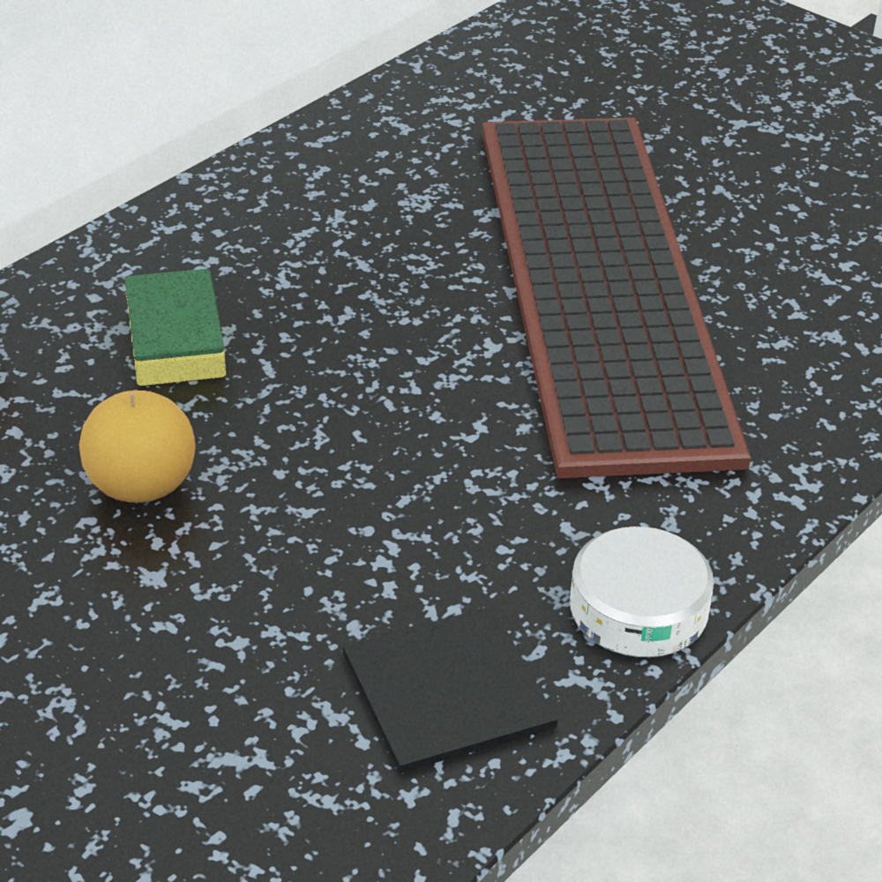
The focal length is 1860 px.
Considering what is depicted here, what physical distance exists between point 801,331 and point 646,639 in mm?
361

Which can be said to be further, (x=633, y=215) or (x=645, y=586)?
(x=633, y=215)

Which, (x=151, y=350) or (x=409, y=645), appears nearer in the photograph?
(x=409, y=645)

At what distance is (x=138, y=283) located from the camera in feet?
4.41

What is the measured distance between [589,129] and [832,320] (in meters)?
0.29

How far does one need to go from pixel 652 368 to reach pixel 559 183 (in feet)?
0.79

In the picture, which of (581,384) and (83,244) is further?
(83,244)

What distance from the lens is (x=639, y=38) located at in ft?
5.57

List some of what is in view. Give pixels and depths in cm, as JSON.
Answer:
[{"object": "sponge", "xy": [175, 327], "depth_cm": 130.7}]

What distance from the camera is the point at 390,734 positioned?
106.1 centimetres

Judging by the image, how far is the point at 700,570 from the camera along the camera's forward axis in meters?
1.13

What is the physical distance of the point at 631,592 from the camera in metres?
1.11

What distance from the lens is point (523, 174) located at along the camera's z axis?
1.49m

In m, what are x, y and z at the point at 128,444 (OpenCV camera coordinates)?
(-0.196, 0.002, 1.166)

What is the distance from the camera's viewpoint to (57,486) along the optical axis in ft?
4.01

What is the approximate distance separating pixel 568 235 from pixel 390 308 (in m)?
0.16

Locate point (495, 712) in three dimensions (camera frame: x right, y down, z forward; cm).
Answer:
(3.1, 15.7, 107.5)

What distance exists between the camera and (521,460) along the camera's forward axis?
125.2 cm
